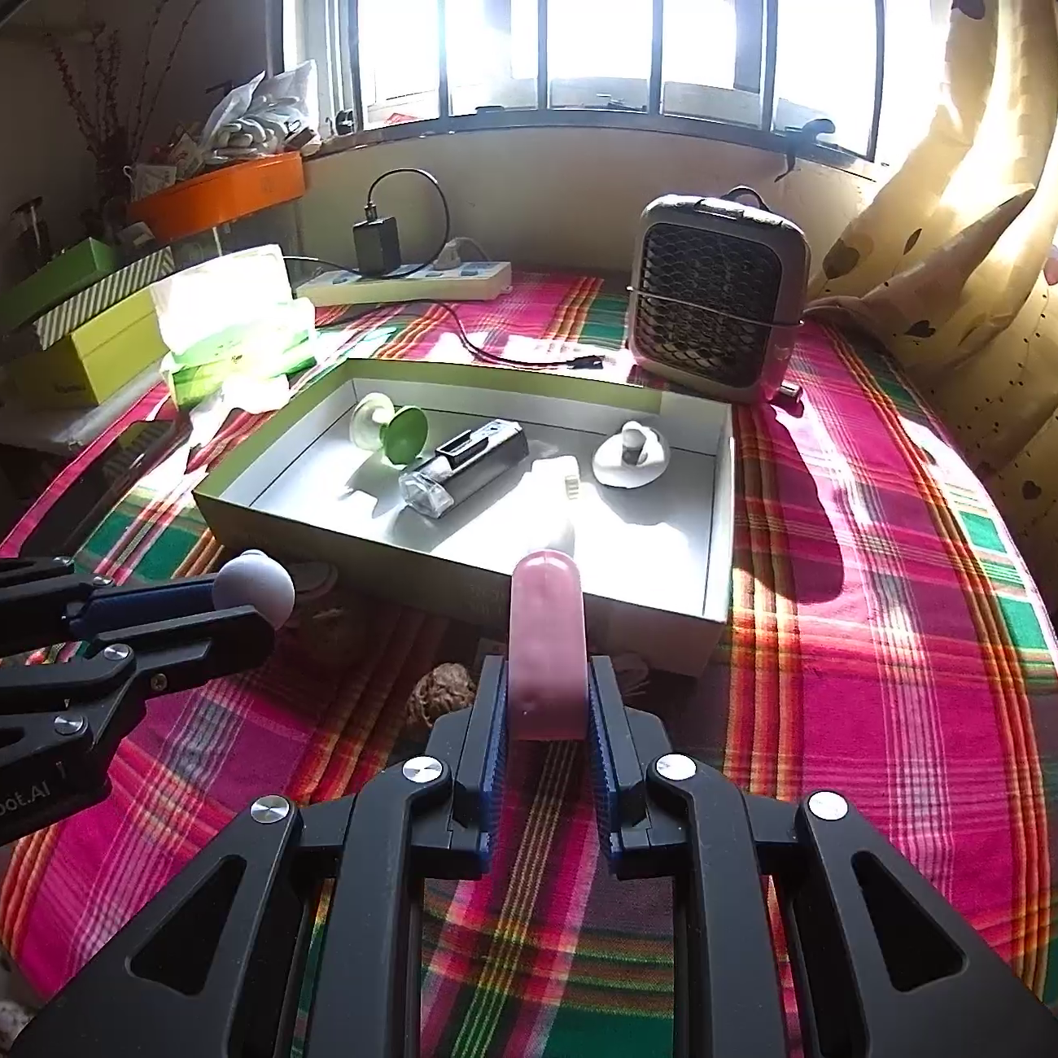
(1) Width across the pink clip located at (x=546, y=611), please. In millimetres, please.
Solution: Roughly 17 millimetres
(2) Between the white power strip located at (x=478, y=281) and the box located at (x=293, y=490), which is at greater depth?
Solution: The white power strip
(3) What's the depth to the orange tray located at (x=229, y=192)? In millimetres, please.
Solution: Roughly 422 millimetres
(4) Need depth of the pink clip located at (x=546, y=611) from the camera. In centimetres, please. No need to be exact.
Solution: Roughly 12 centimetres
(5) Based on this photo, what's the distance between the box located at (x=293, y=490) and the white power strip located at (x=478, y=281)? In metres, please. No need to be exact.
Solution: Roughly 0.32 metres
